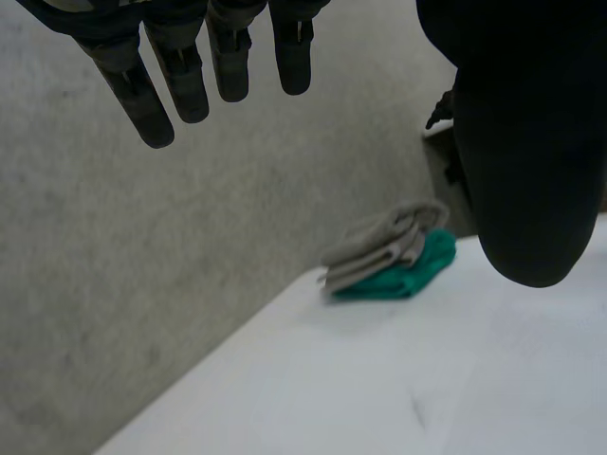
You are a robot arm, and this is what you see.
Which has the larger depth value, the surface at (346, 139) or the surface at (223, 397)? the surface at (346, 139)
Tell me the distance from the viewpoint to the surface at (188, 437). 20 inches
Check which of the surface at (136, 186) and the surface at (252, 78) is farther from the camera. the surface at (252, 78)
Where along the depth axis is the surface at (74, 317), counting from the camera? 24 inches
